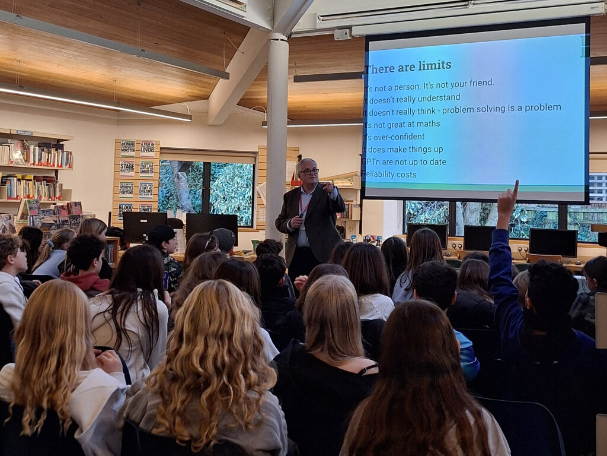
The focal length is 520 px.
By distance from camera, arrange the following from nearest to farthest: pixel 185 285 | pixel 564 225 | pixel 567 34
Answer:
pixel 185 285 < pixel 567 34 < pixel 564 225

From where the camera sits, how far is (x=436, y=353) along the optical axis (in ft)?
4.01

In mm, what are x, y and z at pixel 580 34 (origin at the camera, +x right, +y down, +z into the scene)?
(1765, -1233, 3324)

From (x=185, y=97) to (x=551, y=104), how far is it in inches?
247

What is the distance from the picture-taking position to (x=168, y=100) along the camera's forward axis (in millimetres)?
8547

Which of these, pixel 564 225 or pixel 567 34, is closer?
pixel 567 34

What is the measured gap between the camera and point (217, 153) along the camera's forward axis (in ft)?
31.3

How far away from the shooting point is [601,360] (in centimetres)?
163

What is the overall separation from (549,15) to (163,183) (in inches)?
273

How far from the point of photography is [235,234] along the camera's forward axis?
650cm

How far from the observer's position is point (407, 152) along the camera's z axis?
148 inches

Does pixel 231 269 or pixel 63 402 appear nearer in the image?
pixel 63 402

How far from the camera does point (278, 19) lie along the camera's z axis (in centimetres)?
488

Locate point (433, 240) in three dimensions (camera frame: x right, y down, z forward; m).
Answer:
(0.81, 0.08, 3.26)

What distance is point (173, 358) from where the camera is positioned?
1.41 metres

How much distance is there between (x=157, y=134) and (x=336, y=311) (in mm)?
8116

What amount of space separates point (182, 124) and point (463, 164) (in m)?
6.59

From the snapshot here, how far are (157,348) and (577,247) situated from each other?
757 cm

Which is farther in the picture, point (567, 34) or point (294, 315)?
point (567, 34)

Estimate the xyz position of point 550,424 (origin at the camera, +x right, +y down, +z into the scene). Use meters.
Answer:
(0.65, 0.52, 1.37)

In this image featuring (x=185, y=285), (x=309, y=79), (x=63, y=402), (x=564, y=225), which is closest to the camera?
(x=63, y=402)

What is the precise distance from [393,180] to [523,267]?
2332 millimetres

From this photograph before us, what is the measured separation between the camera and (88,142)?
8.62m
